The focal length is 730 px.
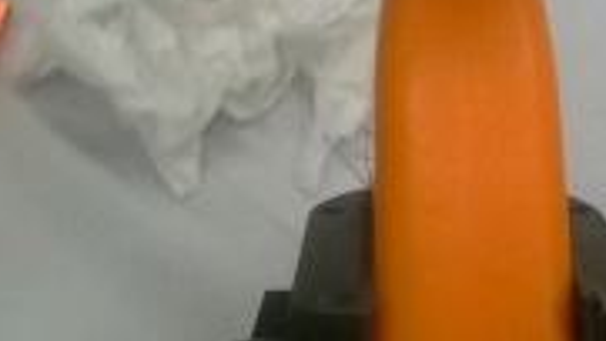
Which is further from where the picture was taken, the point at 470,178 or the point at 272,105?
the point at 272,105

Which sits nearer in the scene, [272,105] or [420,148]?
[420,148]

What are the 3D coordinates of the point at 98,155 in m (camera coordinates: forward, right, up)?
(0.252, -0.067, 0.005)

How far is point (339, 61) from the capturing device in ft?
0.802

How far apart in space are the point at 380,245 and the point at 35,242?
0.177 meters

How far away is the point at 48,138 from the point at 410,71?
0.194 meters

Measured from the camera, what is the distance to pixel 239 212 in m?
0.236

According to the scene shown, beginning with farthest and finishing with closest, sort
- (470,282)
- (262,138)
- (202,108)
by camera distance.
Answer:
(262,138)
(202,108)
(470,282)

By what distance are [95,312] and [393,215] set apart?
0.158 meters

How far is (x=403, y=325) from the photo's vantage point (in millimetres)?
80

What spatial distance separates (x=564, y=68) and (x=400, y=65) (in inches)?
7.24

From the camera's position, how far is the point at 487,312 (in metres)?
0.078

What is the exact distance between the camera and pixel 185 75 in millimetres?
220

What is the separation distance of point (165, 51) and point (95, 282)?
7.3cm

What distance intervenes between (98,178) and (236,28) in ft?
0.222

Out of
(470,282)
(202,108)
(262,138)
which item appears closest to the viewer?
(470,282)

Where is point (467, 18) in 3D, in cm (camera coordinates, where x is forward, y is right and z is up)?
(9.1, 2.1, 1.9)

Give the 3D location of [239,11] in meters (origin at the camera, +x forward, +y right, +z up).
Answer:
(0.233, -0.019, 0.049)

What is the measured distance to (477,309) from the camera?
7.9 cm

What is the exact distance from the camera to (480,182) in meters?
0.084

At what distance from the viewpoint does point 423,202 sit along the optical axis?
84 mm

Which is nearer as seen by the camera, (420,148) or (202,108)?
(420,148)

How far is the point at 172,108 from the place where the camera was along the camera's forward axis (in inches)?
8.59
